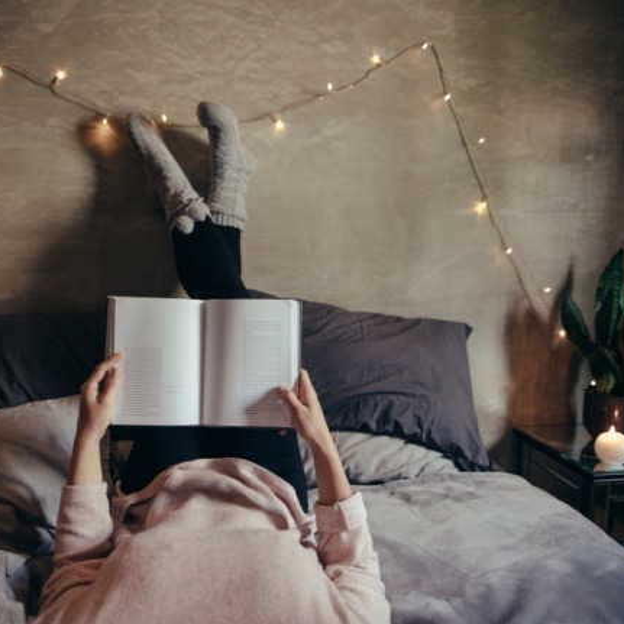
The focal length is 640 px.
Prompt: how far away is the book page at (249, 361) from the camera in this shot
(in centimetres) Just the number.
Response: 105

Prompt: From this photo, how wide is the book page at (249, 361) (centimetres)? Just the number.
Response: 16

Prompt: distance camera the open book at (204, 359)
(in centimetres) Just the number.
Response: 108

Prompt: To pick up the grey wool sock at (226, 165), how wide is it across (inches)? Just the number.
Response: 4

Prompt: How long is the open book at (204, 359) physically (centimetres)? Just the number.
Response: 32

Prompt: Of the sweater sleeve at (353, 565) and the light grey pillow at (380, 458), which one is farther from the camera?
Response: light grey pillow

